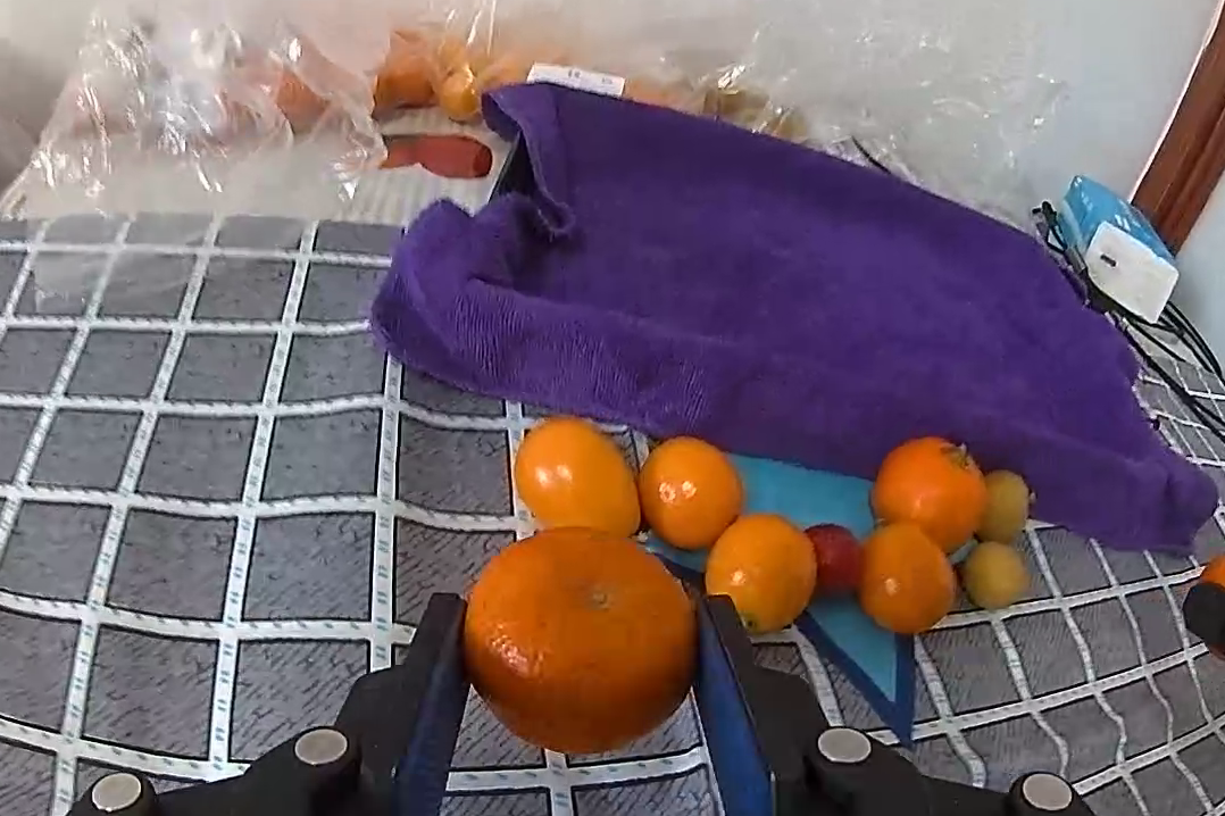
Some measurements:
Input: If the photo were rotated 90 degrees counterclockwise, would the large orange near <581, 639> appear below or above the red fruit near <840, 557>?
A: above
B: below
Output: B
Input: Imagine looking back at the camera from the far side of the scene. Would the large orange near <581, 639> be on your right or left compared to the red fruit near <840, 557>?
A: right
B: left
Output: A
